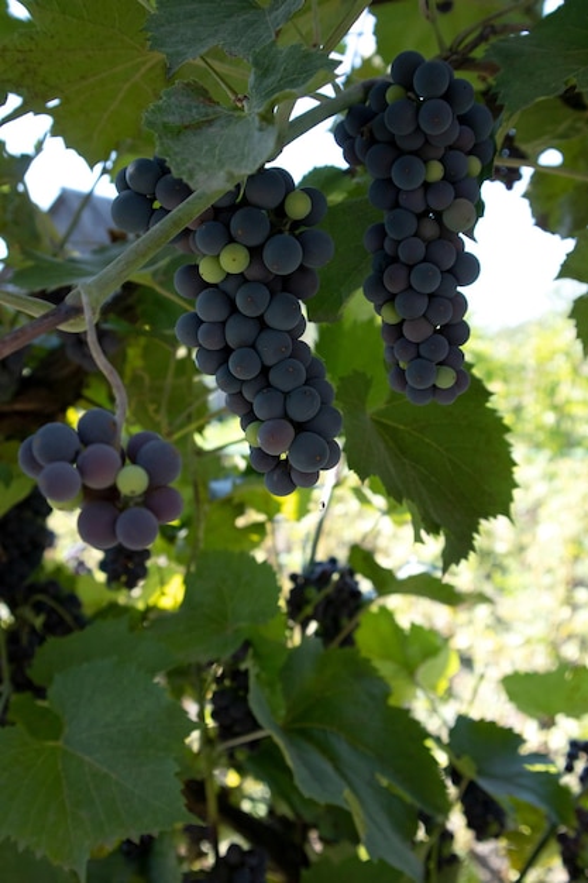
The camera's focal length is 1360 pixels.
**Question:** Could you tell me how long the ripe purple grape bunch at (422, 215) is in the real world? A rough figure will do.
**Answer:** approximately 136 millimetres

